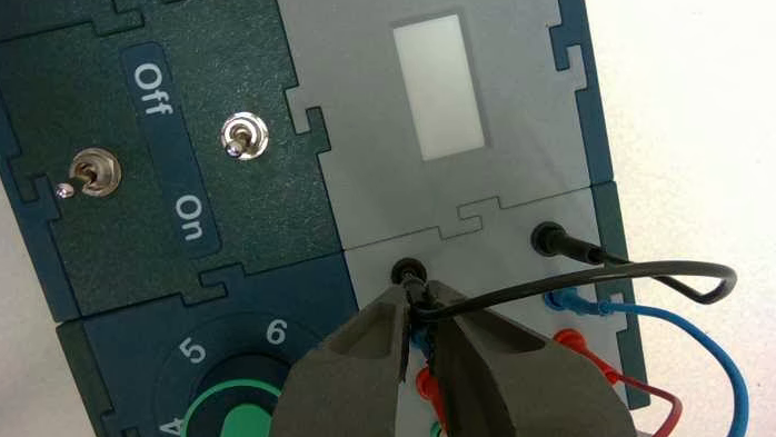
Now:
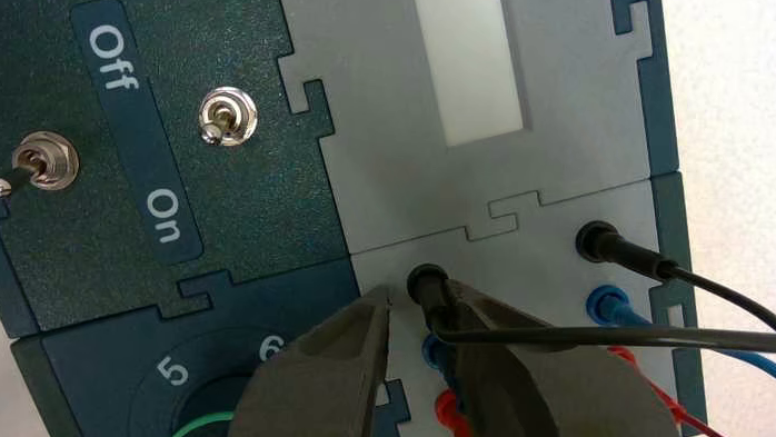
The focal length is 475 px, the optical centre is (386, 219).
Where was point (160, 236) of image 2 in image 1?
[186, 234]
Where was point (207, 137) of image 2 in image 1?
[231, 152]
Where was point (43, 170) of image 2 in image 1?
[94, 179]
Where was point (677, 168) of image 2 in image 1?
[612, 177]
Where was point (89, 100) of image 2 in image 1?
[132, 123]
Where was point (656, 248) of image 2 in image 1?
[598, 243]
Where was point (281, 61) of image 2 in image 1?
[288, 92]
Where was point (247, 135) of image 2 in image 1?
[260, 151]
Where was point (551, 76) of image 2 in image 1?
[506, 104]
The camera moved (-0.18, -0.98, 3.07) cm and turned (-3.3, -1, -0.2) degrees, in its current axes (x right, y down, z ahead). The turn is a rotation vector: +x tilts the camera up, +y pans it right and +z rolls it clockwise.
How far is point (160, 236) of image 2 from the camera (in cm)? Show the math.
Same point in image 1: (186, 234)
Lens distortion: small
Corrected for the turn = (186, 234) rotated by (3.3, 1, 0.2) degrees = (196, 206)
Disparity in x = 196 − 160 = 36 px
Pixels from centre = 196 − 386 = -190 px
Depth = (focal length × move right − pixels from centre × move ahead) / disparity = (475 × (-0.18) − (-190) × 3.07) / 36 = (-85.5 − (-583.3)) / 36 = 497.8 / 36 = 13.8 cm
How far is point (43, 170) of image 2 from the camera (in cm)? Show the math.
Same point in image 1: (94, 179)
Lens distortion: small
Corrected for the turn = (94, 179) rotated by (3.3, 1, 0.2) degrees = (104, 151)
Disparity in x = 104 − 43 = 61 px
Pixels from centre = 104 − 386 = -282 px
Depth = (focal length × move right − pixels from centre × move ahead) / disparity = (475 × (-0.18) − (-282) × 3.07) / 61 = (-85.5 − (-865.74)) / 61 = 780.24 / 61 = 12.8 cm
